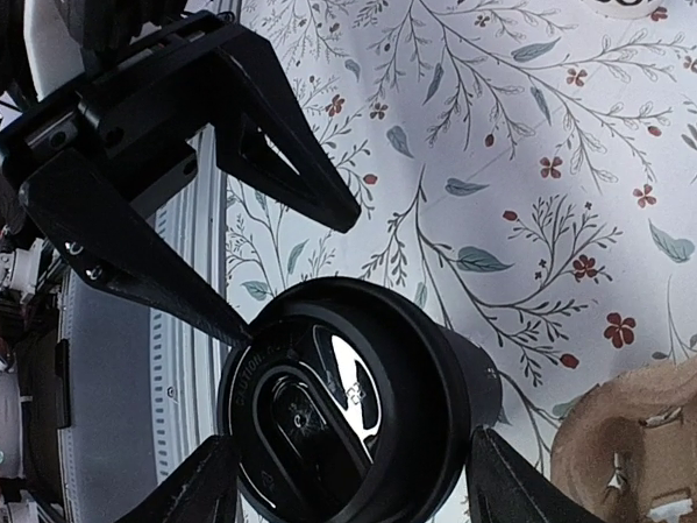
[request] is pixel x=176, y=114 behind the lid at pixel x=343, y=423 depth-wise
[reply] yes
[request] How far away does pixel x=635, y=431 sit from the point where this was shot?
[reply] Roughly 13.8 cm from the viewpoint.
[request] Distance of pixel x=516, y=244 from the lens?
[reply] The camera is 19.8 cm from pixel x=516, y=244.
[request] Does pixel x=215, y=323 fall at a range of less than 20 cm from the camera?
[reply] yes
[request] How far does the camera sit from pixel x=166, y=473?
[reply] 33.0 cm, roughly.
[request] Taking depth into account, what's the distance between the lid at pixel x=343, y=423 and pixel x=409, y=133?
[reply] It comes to 20.3 cm.
